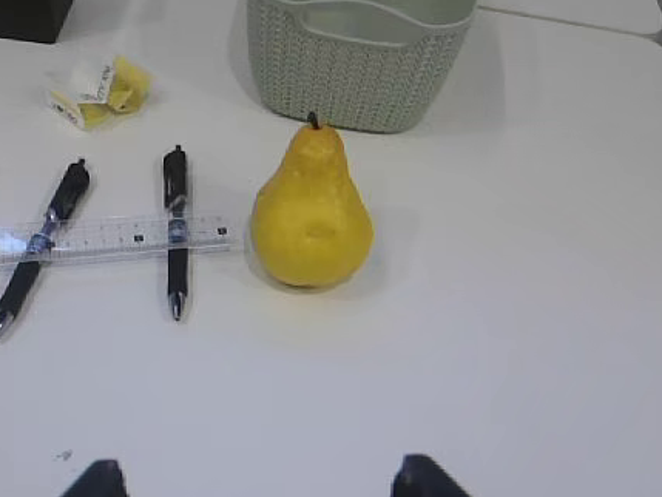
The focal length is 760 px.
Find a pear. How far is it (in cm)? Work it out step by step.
Position in the image: (310, 223)
Edges: (278, 280), (347, 169)
Size in pixels = sqrt((347 - 278)^2 + (280 - 169)^2) = 131 px
Actual size: about 7.2 cm
Distance from the camera = focal length * actual size / size in pixels = 760 * 7.2 / 131 = 41.8 cm
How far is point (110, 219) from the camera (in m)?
0.45
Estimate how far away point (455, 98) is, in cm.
58.3
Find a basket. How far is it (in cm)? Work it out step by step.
Position in the image: (358, 53)
Edges: (250, 56), (455, 56)
Size in pixels = 455 - 250 = 205 px
Actual size: about 13.6 cm
Distance from the camera = focal length * actual size / size in pixels = 760 * 13.6 / 205 = 50.4 cm
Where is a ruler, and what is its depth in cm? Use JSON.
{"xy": [111, 238], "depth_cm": 44.1}
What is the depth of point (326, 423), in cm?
39.0
